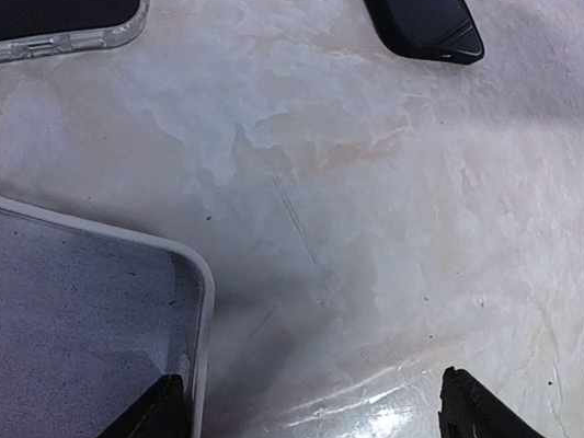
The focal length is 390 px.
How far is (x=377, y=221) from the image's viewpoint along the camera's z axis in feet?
0.47

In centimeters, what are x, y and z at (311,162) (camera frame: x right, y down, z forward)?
(0.7, -2.0, 13.8)

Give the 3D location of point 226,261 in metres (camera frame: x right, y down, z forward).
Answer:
(-0.020, 0.013, 0.118)

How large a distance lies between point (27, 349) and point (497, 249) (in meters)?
0.20

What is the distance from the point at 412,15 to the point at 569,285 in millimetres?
190

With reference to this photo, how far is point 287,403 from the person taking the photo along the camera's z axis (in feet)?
0.38

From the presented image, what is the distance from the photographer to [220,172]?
12.3 centimetres

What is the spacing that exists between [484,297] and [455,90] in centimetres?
10.8

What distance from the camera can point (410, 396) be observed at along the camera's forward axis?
0.14m

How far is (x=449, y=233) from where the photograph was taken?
0.16 m

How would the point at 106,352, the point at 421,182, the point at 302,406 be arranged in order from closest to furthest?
the point at 106,352, the point at 302,406, the point at 421,182

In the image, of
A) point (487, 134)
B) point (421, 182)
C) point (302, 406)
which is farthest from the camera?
point (487, 134)

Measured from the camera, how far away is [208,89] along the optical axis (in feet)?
0.41

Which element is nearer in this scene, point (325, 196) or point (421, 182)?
point (325, 196)

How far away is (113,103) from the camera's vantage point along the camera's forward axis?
4.39 inches

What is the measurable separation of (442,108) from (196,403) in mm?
166

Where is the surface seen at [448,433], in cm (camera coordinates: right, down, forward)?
(4.2, 5.9, 8.8)

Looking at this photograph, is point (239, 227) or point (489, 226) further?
point (489, 226)

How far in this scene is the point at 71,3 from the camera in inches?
3.92

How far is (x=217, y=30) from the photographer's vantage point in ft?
0.43

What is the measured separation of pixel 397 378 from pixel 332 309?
0.04 meters

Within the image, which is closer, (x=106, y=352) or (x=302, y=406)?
(x=106, y=352)

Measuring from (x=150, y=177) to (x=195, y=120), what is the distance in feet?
0.08
